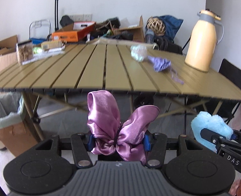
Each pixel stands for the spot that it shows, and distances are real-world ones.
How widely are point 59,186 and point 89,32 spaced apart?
0.972 metres

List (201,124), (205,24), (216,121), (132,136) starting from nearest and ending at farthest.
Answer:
(132,136) → (216,121) → (201,124) → (205,24)

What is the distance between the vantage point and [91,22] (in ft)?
2.869

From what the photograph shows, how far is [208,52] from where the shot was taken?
0.422 meters

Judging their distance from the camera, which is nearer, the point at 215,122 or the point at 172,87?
the point at 215,122

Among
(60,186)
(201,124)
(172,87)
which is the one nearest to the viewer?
(60,186)

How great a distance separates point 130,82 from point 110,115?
0.168 metres

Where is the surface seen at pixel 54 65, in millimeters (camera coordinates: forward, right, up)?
(343, -221, 110)

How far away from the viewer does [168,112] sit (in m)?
0.419

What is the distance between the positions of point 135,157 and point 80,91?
176mm

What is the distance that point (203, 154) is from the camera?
5.7 centimetres

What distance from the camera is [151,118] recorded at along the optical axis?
0.121 m

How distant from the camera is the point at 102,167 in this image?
5.5cm

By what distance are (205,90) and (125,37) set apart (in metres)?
0.606

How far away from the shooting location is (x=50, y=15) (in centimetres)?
89.9

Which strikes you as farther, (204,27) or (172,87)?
(204,27)

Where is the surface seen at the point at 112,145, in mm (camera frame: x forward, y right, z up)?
(117, -8, -50)

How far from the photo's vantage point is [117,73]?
313 mm

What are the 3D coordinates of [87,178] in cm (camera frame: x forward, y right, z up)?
(4.6, -1.6, -3.8)

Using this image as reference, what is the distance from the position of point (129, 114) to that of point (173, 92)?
0.686 meters

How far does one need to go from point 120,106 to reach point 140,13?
3.267ft

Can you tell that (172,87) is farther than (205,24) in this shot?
No

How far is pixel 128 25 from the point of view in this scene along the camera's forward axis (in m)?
0.996
